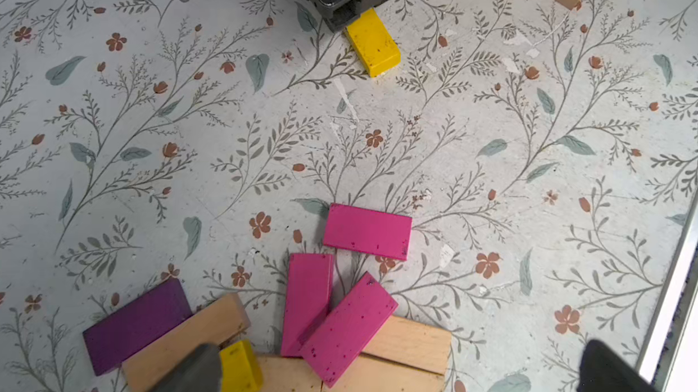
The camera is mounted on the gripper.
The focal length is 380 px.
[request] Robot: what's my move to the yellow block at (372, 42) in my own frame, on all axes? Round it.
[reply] 2 cm to the left, 2 cm up, 25 cm forward.
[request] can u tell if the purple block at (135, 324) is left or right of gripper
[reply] Left.
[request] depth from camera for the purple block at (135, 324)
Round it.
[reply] 25 cm.
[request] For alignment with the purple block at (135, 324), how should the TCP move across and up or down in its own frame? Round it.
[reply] 17 cm to the left, 12 cm down.
